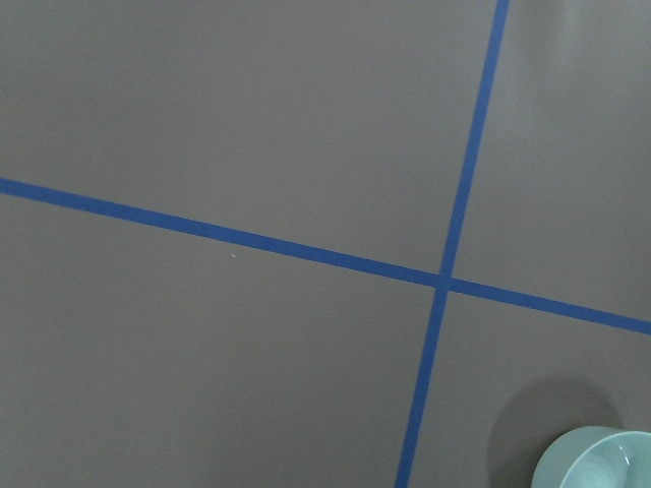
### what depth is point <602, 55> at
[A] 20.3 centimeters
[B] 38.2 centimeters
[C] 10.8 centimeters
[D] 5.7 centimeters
[B] 38.2 centimeters

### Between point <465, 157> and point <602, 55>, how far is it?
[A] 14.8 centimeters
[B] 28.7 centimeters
[A] 14.8 centimeters

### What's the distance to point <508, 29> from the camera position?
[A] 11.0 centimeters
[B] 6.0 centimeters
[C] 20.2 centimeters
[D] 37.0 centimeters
[D] 37.0 centimeters

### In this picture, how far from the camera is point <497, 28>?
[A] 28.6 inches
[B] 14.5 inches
[B] 14.5 inches

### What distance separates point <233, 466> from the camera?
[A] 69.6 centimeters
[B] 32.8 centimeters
[B] 32.8 centimeters

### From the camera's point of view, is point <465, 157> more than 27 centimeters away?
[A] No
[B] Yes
[B] Yes

